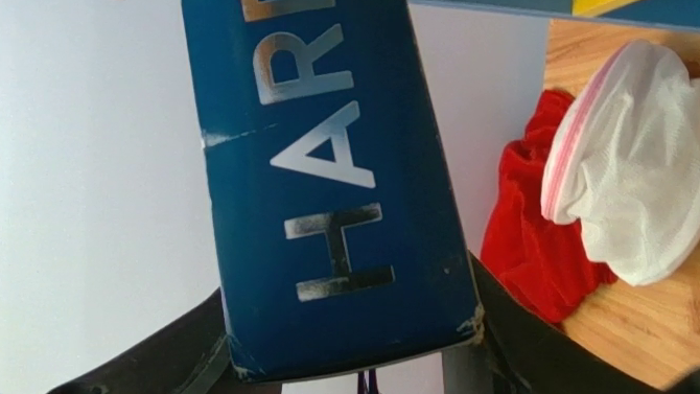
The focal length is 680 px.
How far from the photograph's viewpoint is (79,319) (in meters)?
0.81

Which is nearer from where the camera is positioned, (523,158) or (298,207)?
(298,207)

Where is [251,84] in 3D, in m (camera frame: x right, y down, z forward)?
(-0.014, -0.016, 0.098)

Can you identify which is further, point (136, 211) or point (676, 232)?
point (136, 211)

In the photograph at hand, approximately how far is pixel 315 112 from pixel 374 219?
0.02 metres

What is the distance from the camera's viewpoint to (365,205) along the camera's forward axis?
0.311 feet

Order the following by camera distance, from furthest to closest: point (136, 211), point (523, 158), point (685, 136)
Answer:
point (136, 211), point (523, 158), point (685, 136)

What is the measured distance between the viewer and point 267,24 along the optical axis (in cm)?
10.0

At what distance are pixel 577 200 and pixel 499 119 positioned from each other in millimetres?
352

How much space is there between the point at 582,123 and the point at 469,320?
0.42 m

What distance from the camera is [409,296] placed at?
9.3 centimetres

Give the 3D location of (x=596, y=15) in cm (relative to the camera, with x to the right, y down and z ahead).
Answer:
(14.5, -10.7, 39.0)

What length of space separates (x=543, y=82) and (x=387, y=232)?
0.81 m

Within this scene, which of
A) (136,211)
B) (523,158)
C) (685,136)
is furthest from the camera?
(136,211)

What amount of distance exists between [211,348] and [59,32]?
2.540ft

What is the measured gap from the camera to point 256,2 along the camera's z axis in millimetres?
100

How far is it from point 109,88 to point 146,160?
3.67 inches

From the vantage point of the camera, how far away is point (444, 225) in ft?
0.31

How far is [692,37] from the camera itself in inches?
20.12

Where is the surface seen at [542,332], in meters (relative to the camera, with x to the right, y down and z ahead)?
(0.027, 0.019, 0.094)

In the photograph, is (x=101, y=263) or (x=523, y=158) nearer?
(x=523, y=158)

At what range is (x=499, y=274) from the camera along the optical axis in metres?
0.76

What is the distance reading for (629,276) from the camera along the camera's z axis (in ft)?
1.69
